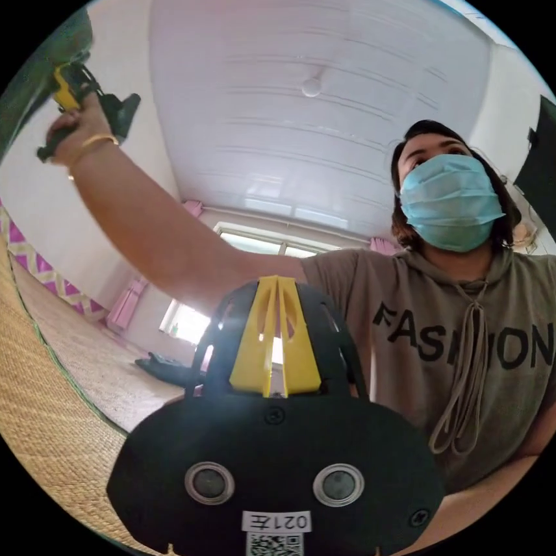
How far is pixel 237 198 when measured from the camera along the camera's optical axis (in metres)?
2.96

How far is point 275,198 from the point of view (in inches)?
112.88

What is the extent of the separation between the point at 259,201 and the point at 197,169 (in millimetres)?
1194

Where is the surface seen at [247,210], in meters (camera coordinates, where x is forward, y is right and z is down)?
(3.167, -0.562, -1.216)

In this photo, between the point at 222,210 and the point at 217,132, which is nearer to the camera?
the point at 217,132

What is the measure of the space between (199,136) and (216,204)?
1285mm

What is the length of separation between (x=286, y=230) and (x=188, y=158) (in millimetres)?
2055

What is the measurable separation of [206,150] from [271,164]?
1.02m

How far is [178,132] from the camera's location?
198.9cm

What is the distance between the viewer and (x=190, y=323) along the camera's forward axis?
235.2cm

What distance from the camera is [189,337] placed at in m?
2.25

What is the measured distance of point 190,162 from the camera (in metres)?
2.42

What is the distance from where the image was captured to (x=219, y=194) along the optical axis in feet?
9.61

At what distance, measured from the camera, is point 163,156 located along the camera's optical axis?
7.261 ft

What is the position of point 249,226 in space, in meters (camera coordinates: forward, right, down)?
(3.060, -0.488, -0.887)

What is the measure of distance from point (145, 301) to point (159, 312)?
296mm

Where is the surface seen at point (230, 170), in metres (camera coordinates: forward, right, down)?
(2.532, -0.755, -1.679)

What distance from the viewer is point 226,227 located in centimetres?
305.4

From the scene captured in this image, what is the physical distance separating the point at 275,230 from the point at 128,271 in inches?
97.13

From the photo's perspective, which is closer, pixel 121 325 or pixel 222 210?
pixel 121 325
